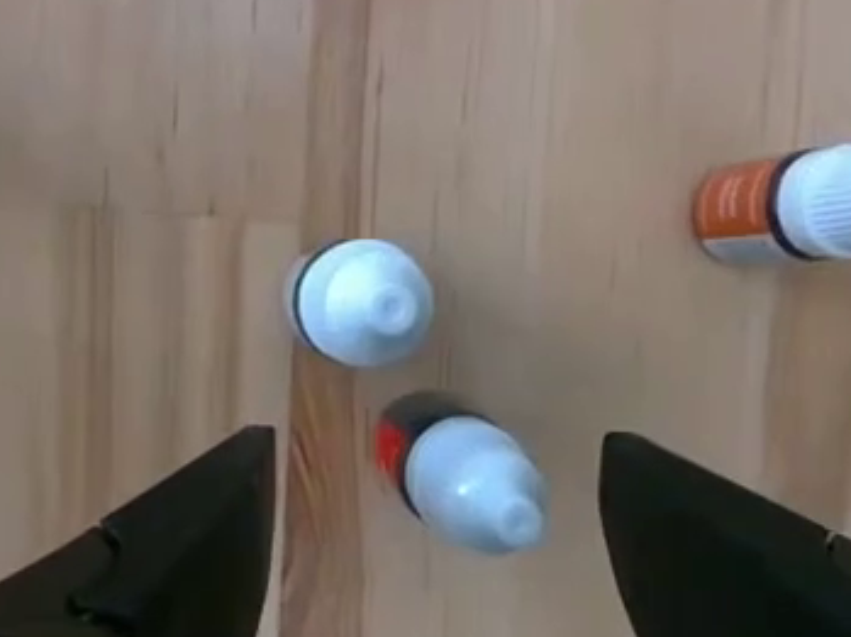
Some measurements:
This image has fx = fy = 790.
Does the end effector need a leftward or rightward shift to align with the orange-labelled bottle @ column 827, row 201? right
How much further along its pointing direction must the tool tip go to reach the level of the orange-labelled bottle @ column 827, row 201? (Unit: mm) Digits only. 23
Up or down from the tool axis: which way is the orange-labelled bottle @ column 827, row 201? up
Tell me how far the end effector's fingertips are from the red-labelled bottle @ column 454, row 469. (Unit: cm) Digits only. 0.3
